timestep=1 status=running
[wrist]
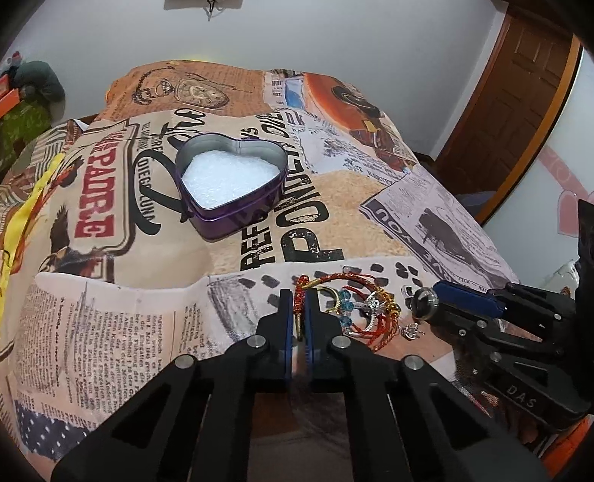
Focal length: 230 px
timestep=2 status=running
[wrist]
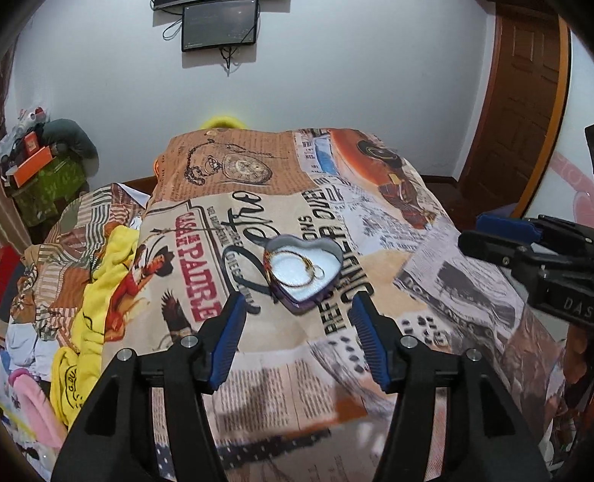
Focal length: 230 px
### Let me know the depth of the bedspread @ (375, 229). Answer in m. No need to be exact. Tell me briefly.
It's roughly 0.36 metres from the lens.

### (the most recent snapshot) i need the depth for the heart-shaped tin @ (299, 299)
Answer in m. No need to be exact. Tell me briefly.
It's roughly 0.25 metres from the lens.

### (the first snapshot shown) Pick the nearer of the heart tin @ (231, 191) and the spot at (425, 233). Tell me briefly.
The closer one is the heart tin @ (231, 191).

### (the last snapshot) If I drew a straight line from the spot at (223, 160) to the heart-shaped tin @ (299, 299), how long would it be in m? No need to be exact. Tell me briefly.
Approximately 0.44 metres.

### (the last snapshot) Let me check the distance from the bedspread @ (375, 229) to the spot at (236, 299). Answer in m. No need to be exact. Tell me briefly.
My estimate is 0.30 metres.

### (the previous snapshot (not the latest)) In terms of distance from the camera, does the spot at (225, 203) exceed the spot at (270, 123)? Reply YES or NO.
NO

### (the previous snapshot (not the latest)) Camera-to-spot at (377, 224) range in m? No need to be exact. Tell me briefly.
Around 0.19 metres.

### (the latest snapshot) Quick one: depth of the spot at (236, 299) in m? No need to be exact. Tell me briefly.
Roughly 0.11 metres from the viewpoint.

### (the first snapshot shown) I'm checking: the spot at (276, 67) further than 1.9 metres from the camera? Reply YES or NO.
NO

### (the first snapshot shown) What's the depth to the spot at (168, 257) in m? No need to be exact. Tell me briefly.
0.15 metres or so.

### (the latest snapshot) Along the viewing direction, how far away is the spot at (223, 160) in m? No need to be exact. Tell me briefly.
Around 0.55 metres.

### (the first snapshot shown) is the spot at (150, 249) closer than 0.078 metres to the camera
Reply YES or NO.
NO

